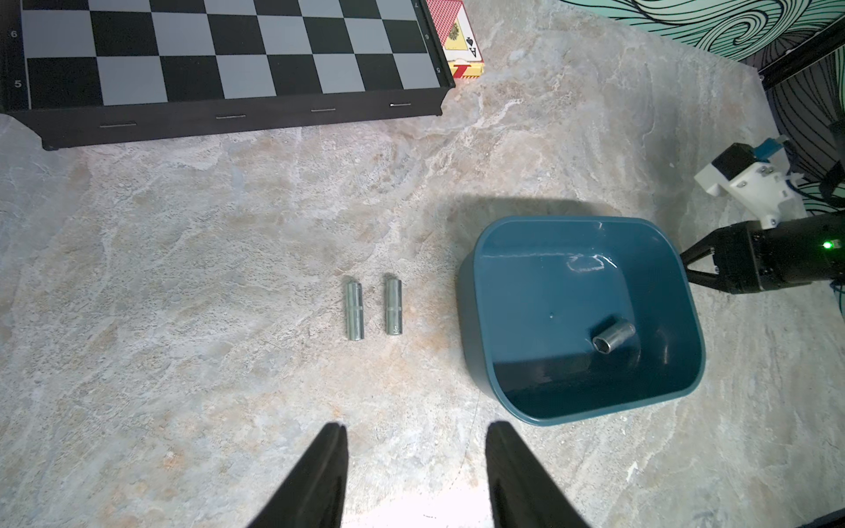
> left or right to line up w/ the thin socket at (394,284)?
left
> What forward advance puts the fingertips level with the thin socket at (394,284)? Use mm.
177
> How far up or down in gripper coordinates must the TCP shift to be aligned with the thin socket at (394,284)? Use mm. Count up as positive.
-49
